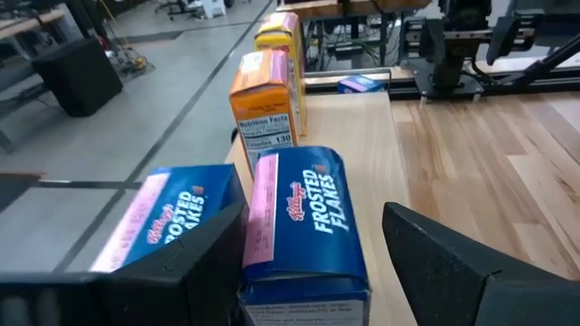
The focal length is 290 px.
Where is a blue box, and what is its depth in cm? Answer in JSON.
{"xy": [357, 84], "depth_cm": 49.7}
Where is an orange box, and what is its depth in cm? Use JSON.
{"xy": [260, 93], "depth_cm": 19.5}
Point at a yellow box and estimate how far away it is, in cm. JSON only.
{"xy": [278, 32], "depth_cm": 28.7}
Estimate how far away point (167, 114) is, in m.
2.646
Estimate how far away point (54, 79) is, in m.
2.594
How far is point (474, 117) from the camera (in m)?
0.588
